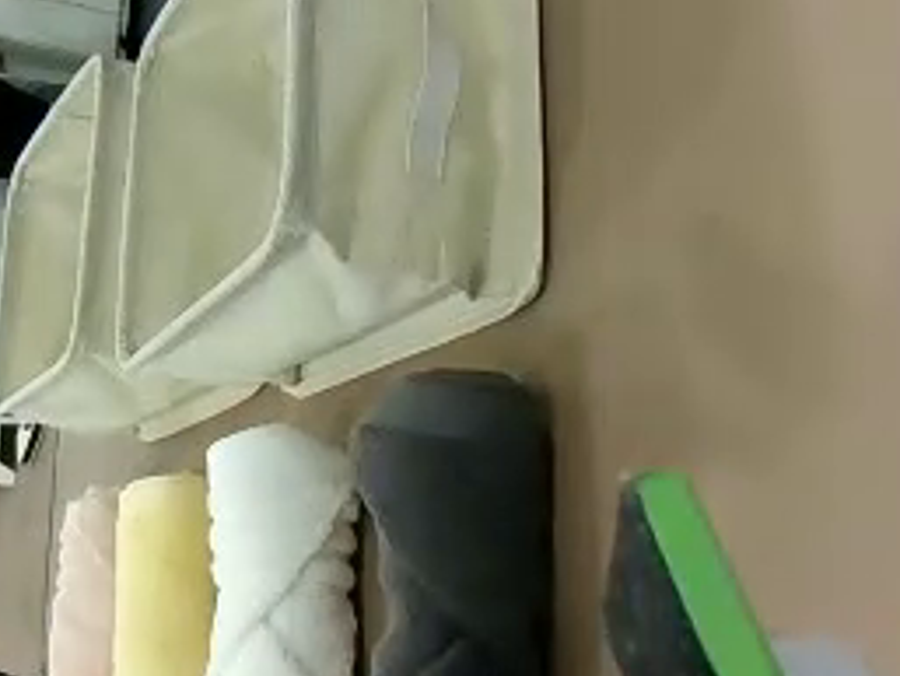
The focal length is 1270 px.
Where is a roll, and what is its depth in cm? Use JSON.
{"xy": [285, 506], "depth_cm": 64.1}
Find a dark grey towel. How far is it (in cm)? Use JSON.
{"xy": [457, 453], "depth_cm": 50.8}
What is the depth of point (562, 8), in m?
0.591
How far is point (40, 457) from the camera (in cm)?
215.2
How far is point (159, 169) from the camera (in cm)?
79.7
